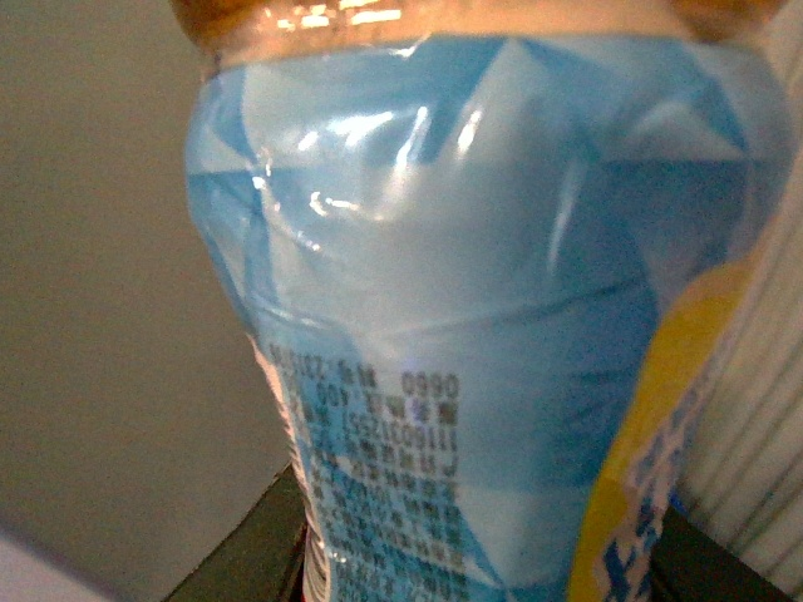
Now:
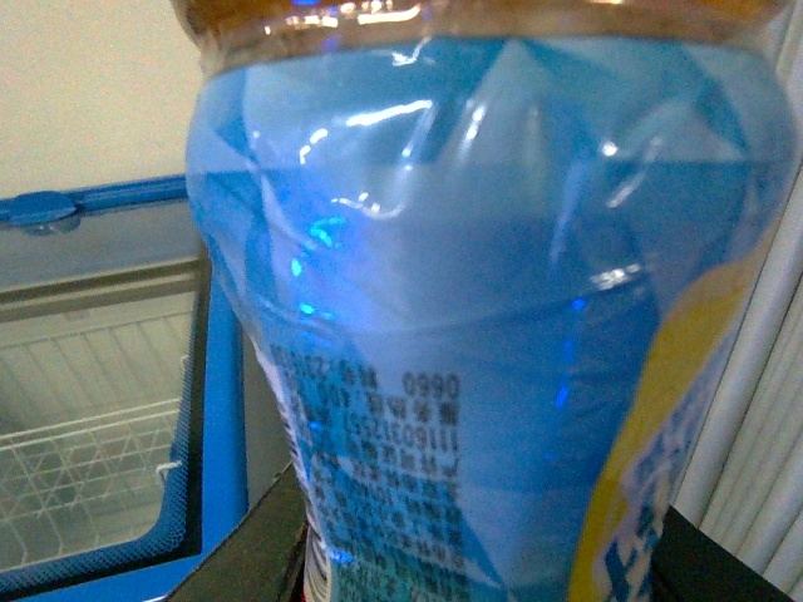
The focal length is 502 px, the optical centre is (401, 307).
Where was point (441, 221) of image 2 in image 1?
moved
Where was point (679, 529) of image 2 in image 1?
on the gripper
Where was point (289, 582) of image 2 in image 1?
on the gripper
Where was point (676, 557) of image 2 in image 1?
on the gripper
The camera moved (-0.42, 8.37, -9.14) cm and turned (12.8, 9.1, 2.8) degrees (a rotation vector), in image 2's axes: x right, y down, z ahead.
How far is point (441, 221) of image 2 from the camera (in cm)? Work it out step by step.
In image 1: it moved, so can't triangulate
Estimated depth ≈ 10.3 cm
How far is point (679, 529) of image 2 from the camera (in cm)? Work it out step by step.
In image 1: it moves with the camera, so can't triangulate
Estimated depth ≈ 6.9 cm
